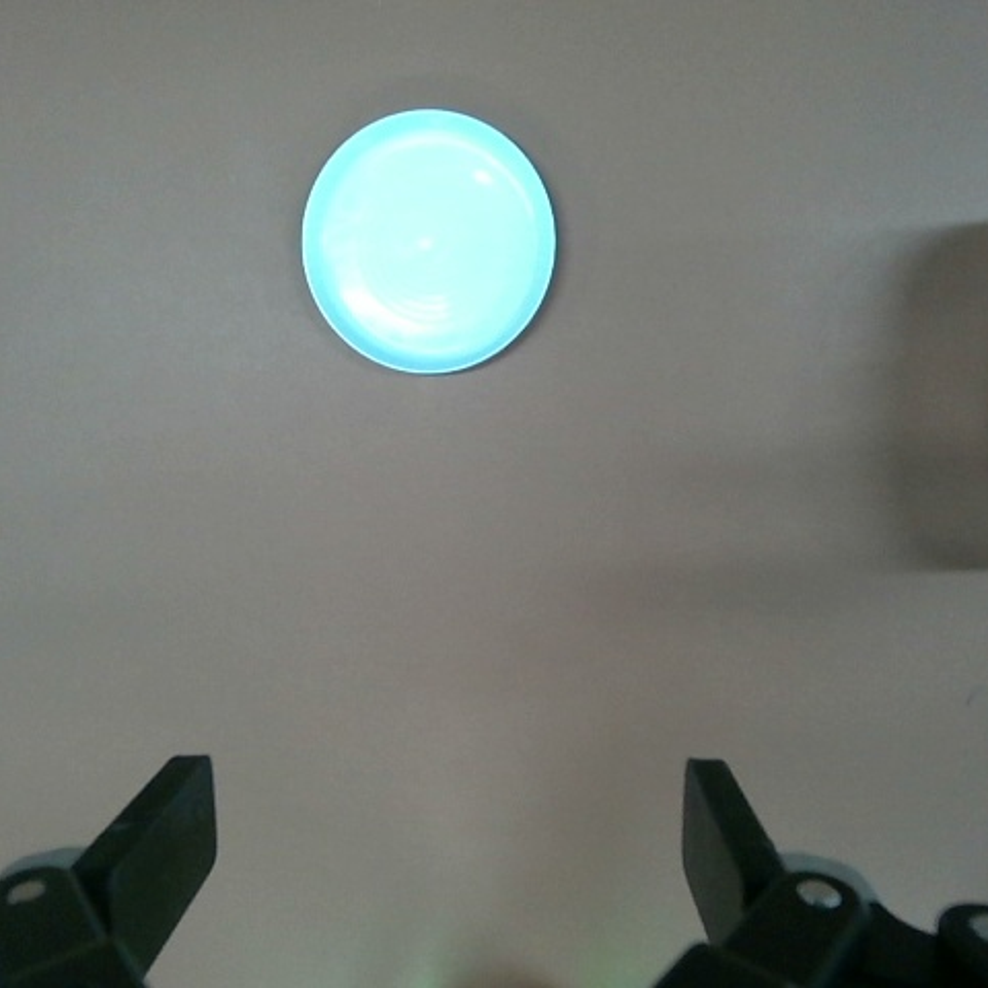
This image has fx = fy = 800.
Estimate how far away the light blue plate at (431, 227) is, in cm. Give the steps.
Physical span ≈ 18.7 cm
Edges: (429, 110), (429, 373)
Span in pixels = 373 − 110 = 263 px
Depth = focal length × physical span ÷ span in pixels = 800 × 18.7 ÷ 263 = 56.9 cm
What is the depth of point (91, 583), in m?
0.649
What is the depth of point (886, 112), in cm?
56.3
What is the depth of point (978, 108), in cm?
55.9
